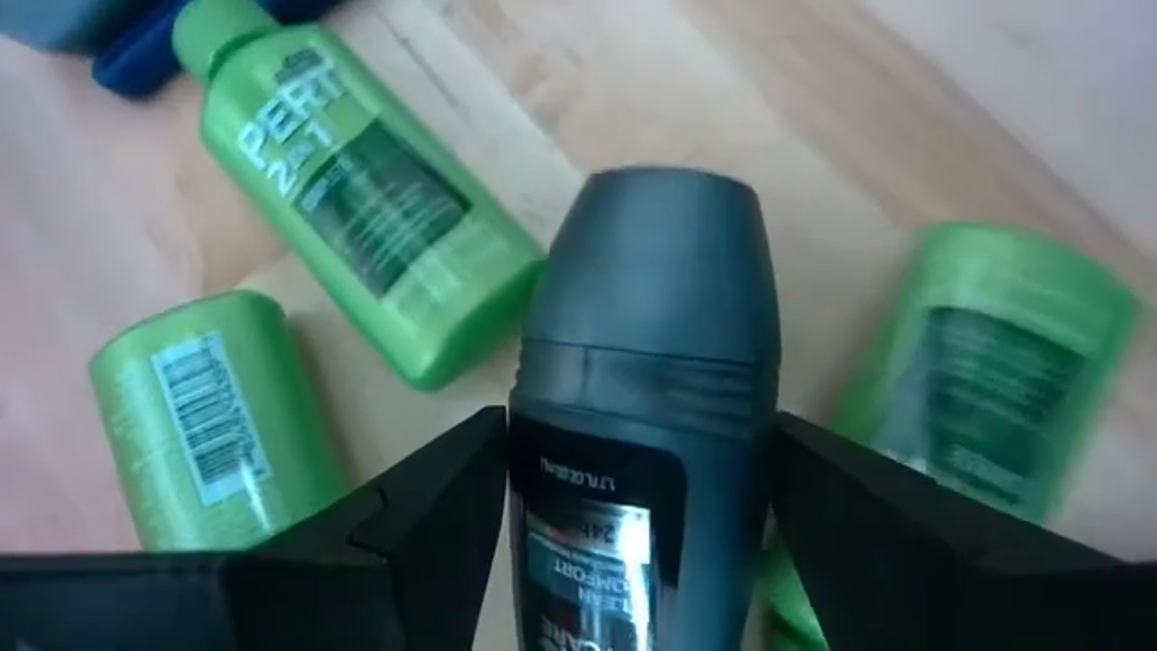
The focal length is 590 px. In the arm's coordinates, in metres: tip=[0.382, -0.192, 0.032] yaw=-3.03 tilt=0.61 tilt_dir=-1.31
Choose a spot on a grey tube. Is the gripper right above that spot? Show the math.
Grey tube: at (644, 362)
Going straight down, the gripper lands at: (637, 432)
Error right in the image ≈ 0.002 m
Error up in the image ≈ 0.007 m
Image right, in the arm's axes = (cos(yaw), sin(yaw)) = (cos(-3.03), sin(-3.03)) = (-0.994, -0.111)
Image up, in the arm's axes = (-sin(yaw), cos(yaw)) = (0.111, -0.994)
Move = error right × image right + error up × image up = 0.002 × (-0.994, -0.111) + 0.007 × (0.111, -0.994) = (-0.001, -0.007) m
Goal = tip + move = (0.382, -0.192) + (-0.001, -0.007) = (0.381, -0.199) m
Distance to move = √((-0.001)² + (-0.007)²) = 0.007 m
Lined up (within 0.02 m)? 0.007 < 0.02, so yes
